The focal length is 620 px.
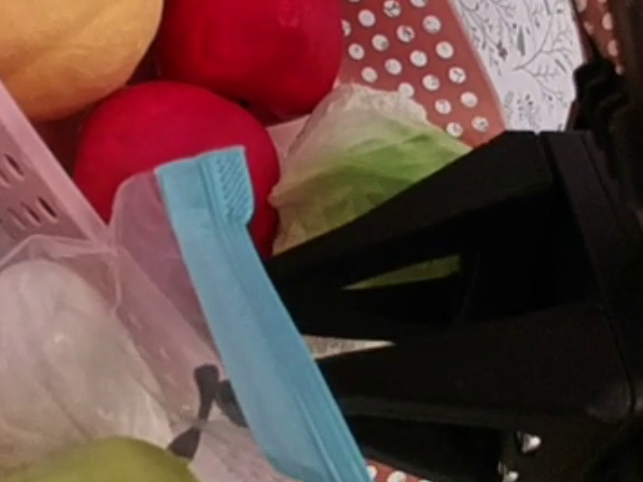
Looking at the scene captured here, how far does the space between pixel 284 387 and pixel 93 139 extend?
112 mm

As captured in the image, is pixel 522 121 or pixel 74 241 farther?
pixel 522 121

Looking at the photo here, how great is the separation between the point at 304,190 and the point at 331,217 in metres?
0.01

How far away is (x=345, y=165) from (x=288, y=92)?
0.200 ft

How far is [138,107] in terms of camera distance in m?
0.17

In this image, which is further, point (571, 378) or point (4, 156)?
point (4, 156)

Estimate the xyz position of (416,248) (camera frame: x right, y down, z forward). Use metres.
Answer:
(0.021, 0.002, 0.133)

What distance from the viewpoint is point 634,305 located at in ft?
0.34

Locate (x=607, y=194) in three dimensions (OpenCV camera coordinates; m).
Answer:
(0.060, -0.010, 0.120)

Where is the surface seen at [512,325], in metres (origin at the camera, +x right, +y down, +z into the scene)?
(0.035, 0.016, 0.109)

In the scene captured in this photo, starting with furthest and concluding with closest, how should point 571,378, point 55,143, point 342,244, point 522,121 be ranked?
1. point 522,121
2. point 55,143
3. point 342,244
4. point 571,378

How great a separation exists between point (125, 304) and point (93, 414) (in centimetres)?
2.8

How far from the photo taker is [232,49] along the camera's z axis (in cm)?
20.7

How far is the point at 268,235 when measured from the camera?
0.613 ft

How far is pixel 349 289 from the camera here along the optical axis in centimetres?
15.5

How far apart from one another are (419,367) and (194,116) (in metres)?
0.11

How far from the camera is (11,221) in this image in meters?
0.19

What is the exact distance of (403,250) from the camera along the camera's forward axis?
13.4cm

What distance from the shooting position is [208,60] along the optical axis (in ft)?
0.68

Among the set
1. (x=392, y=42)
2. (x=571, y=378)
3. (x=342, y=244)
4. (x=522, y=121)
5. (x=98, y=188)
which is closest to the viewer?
(x=571, y=378)

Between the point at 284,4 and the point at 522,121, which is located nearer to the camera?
the point at 284,4

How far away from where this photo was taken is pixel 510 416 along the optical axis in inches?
3.95

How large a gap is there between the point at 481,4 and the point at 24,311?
17.96 inches
